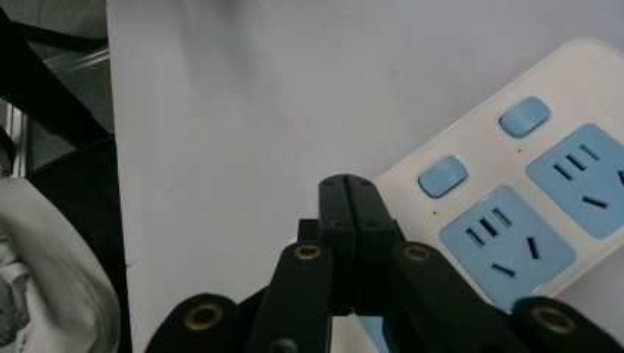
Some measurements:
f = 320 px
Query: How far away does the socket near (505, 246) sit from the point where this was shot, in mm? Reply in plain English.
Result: The socket near (505, 246) has a depth from the camera of 115 mm.
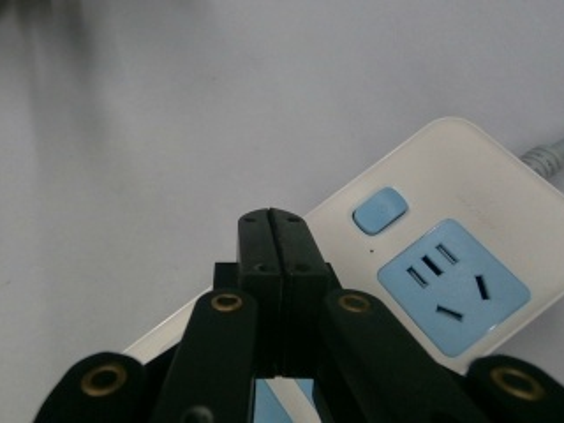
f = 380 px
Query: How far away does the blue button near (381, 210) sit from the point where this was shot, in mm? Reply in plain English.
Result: The blue button near (381, 210) has a depth from the camera of 136 mm.
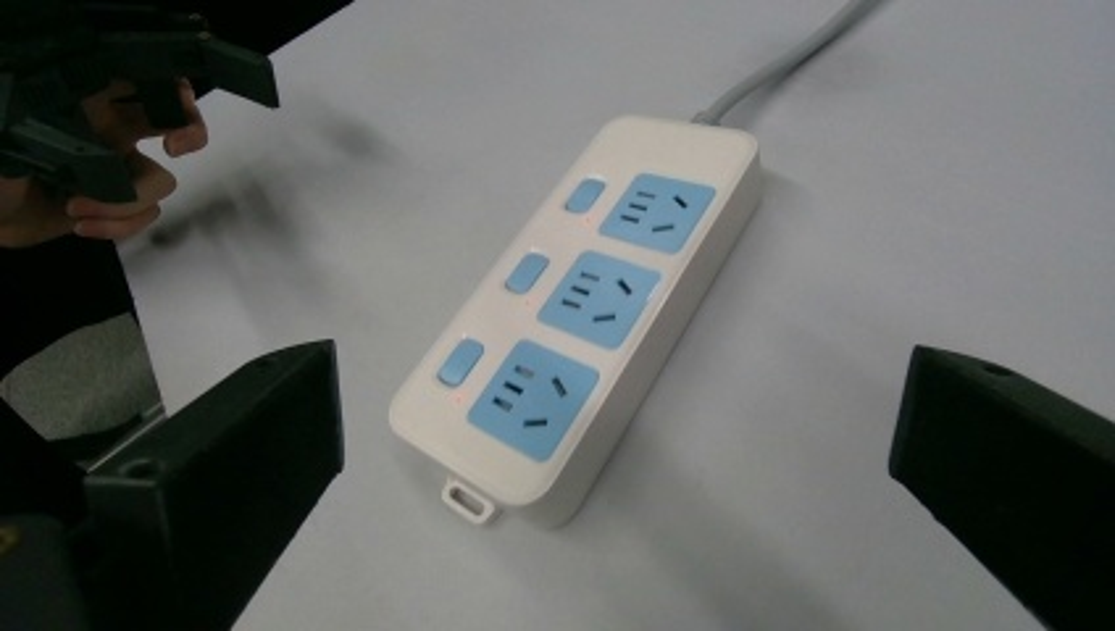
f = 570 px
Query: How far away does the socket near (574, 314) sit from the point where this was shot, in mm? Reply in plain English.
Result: The socket near (574, 314) has a depth from the camera of 197 mm.
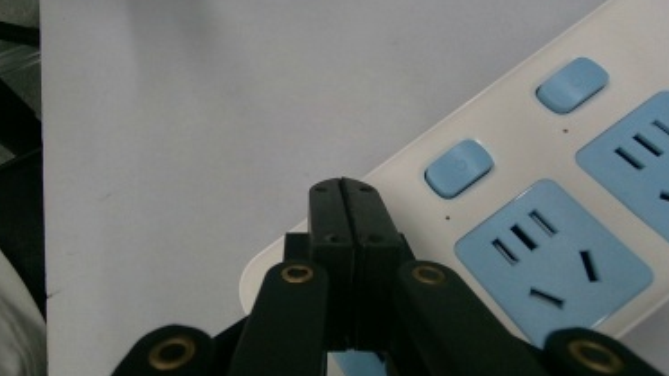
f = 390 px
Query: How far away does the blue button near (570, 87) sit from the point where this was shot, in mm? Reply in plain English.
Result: The blue button near (570, 87) has a depth from the camera of 113 mm.
